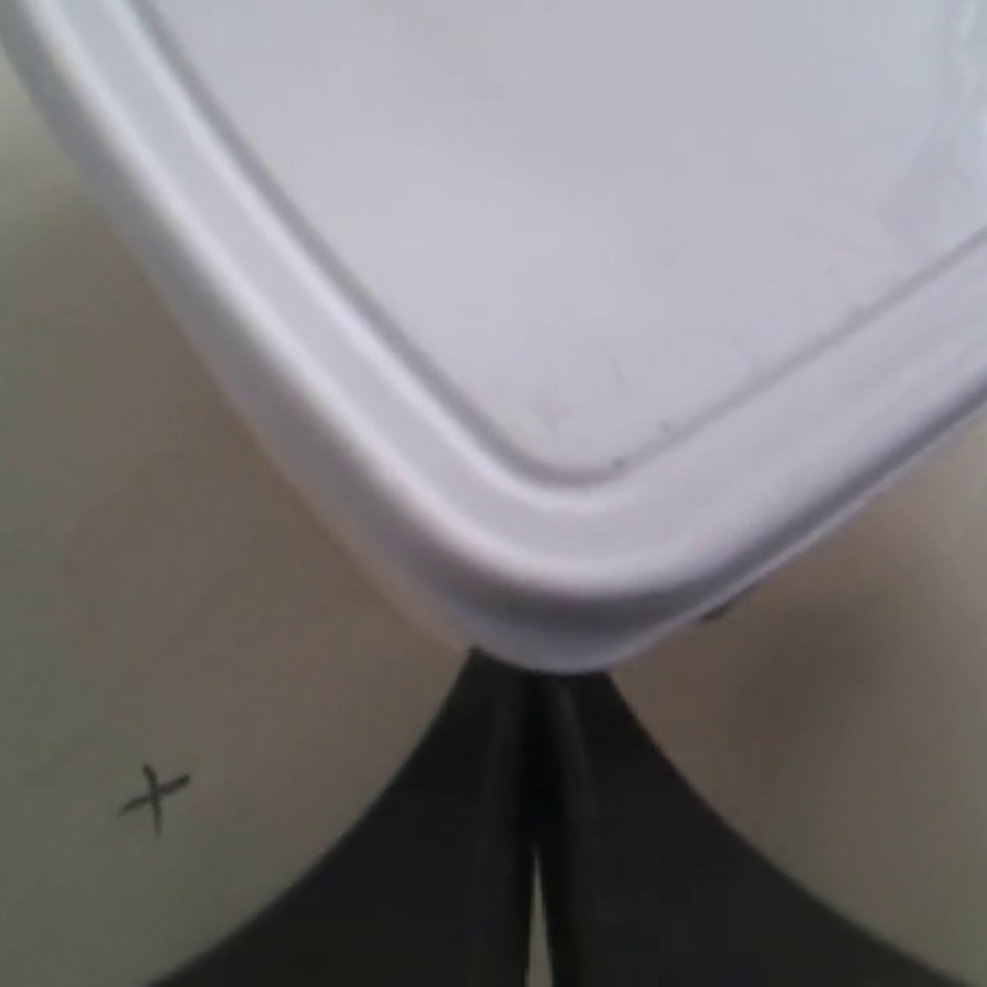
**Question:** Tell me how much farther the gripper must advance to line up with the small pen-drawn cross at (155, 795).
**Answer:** 1.9 centimetres

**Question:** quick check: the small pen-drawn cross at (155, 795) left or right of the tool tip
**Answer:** left

